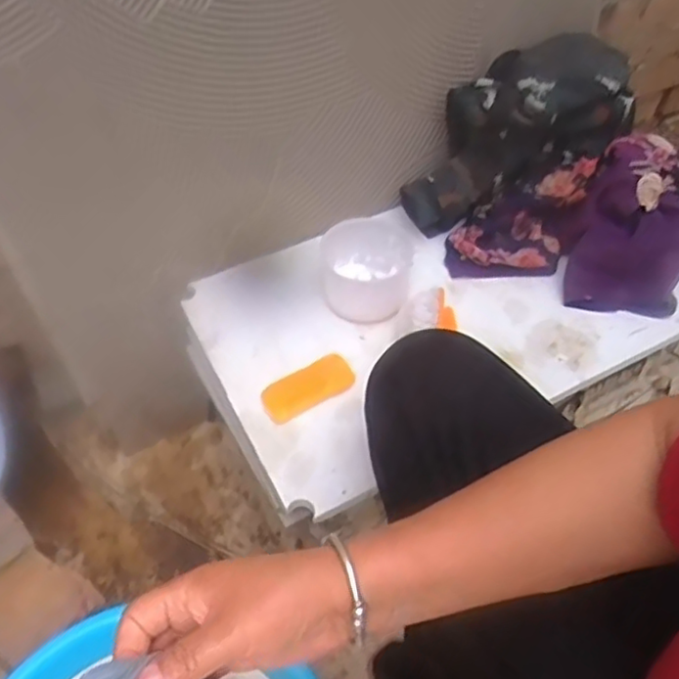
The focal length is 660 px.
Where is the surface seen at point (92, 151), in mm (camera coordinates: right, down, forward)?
(-249, -190, 658)

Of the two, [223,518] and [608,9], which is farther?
[608,9]

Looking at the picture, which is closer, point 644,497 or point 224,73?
point 644,497

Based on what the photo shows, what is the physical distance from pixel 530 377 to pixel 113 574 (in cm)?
56.1

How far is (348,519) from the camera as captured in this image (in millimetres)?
695

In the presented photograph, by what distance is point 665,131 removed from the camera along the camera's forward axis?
4.272 ft

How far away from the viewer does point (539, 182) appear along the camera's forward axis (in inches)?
32.78

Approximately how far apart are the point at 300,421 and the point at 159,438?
13.18 inches

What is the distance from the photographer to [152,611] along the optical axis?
361 millimetres

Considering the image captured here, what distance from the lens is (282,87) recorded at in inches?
28.51

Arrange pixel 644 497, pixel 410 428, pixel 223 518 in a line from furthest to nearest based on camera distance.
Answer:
1. pixel 223 518
2. pixel 410 428
3. pixel 644 497

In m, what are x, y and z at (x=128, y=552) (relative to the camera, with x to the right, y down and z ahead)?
(-0.272, 0.274, 0.848)

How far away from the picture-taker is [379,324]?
2.468ft

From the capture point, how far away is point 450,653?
1.929ft

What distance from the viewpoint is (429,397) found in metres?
0.518

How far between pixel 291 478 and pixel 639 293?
0.460 meters

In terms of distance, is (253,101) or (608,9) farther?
(608,9)

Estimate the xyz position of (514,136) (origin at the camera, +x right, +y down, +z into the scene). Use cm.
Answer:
(20.4, -23.8, 76.8)

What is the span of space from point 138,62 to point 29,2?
10.7cm

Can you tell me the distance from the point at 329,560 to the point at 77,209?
1.593 ft

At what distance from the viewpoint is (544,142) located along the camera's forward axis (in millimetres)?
802

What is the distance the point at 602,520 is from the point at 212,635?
218 millimetres

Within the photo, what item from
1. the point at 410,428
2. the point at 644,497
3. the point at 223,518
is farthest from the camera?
the point at 223,518
